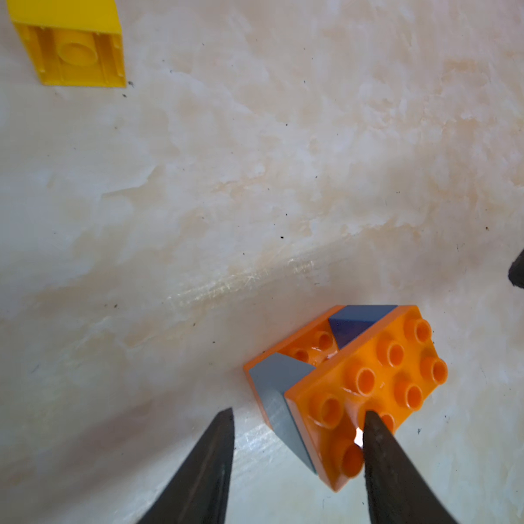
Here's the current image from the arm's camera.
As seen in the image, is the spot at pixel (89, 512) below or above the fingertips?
below
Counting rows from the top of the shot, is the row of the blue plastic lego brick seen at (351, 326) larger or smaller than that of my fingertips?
smaller
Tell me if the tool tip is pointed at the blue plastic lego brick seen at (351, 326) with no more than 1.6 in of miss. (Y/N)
Y
